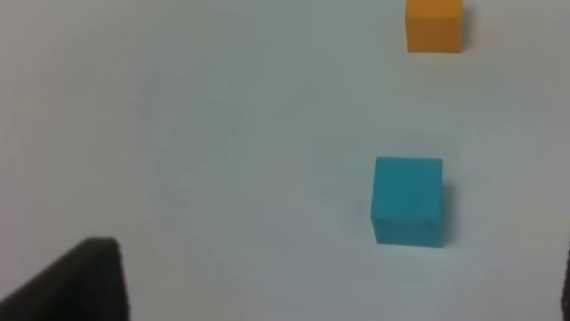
Input: the blue cube seen at x=409, y=200, width
Measure in centimetres. Round it. Digits only.
Output: 4
Input: Range to the blue cube seen at x=409, y=200? Measure in centimetres. Round it. Digits only.
Output: 35
Input: what depth is the orange cube seen at x=435, y=15 at
Measure in centimetres. Round it. Digits only.
Output: 43
